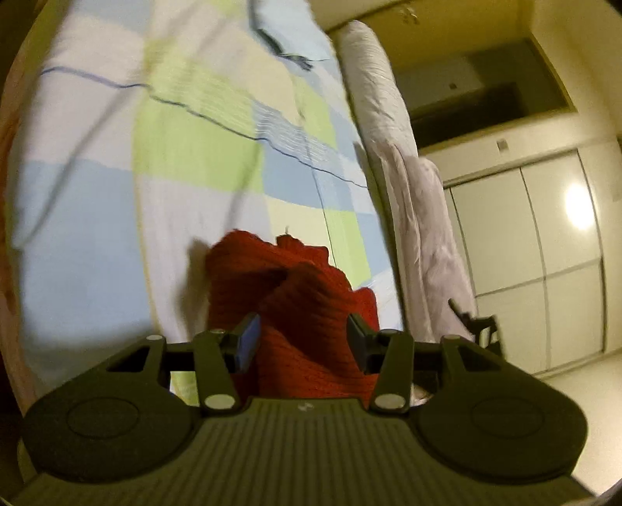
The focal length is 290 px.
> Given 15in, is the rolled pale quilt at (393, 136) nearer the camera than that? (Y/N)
N
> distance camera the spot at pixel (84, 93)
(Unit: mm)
137mm
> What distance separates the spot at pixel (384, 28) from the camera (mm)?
1521mm
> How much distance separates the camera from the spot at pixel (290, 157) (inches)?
16.1in
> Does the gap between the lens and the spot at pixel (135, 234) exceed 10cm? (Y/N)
Y
